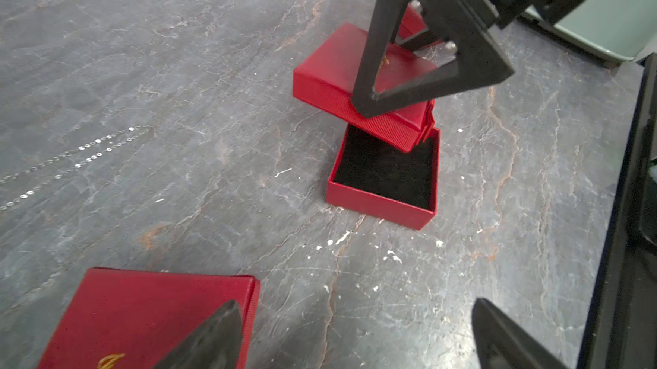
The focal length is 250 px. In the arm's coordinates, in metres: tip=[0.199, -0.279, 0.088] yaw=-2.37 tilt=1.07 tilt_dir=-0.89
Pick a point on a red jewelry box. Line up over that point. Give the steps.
Red jewelry box: pixel (132, 314)
Where the gripper would land: (334, 325)
Gap right in the image ≈ -0.103 m
Gap up in the image ≈ 0.001 m
Image right, in the arm's axes = (cos(yaw), sin(yaw)) = (cos(-2.37), sin(-2.37)) = (-0.717, -0.697)
Image up, in the arm's axes = (-sin(yaw), cos(yaw)) = (0.697, -0.717)
Move = gap right × image right + gap up × image up = -0.103 × (-0.717, -0.697) + 0.001 × (0.697, -0.717) = (0.075, 0.071) m
Target = tip + move = (0.199, -0.279) + (0.075, 0.071) = (0.274, -0.208) m
Distance to move = √(0.075² + 0.071²) = 0.103 m
Lined up before the move (within 0.02 m)? 0.103 ≥ 0.02, so no
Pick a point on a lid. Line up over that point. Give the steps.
Lid: pixel (324, 78)
Where the gripper would land: (334, 325)
Gap right in the image ≈ -0.021 m
Gap up in the image ≈ 0.116 m
Image right, in the arm's axes = (cos(yaw), sin(yaw)) = (cos(-2.37), sin(-2.37)) = (-0.717, -0.697)
Image up, in the arm's axes = (-sin(yaw), cos(yaw)) = (0.697, -0.717)
Move = gap right × image right + gap up × image up = -0.021 × (-0.717, -0.697) + 0.116 × (0.697, -0.717) = (0.096, -0.069) m
Target = tip + move = (0.199, -0.279) + (0.096, -0.069) = (0.295, -0.348) m
Distance to move = √(0.096² + (-0.069)²) = 0.118 m
Lined up before the move (within 0.02 m)? 0.118 ≥ 0.02, so no
